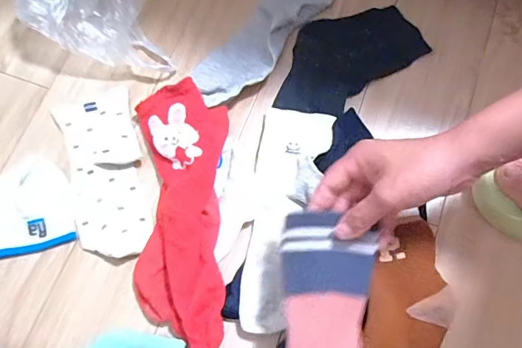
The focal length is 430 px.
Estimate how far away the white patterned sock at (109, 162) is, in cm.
49.6
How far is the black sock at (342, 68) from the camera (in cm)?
54.0
